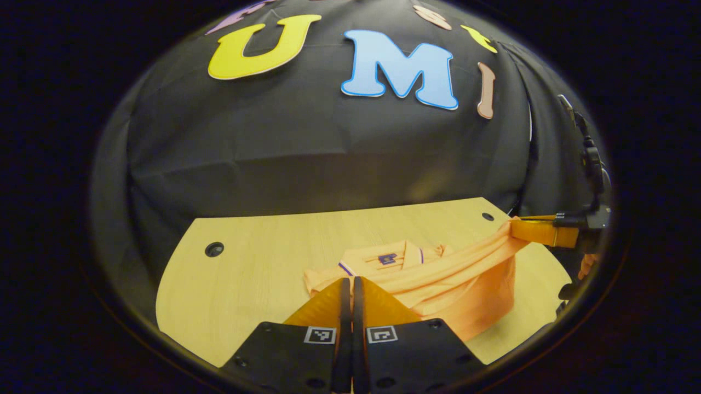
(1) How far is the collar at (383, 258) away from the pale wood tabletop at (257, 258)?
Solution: Roughly 28.1 cm.
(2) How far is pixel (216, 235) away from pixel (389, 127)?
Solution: Roughly 58.4 cm.
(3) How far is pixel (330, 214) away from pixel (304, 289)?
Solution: Roughly 26.7 cm.
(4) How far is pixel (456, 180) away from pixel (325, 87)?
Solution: Roughly 55.2 cm.
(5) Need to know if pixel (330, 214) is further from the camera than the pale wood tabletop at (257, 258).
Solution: Yes
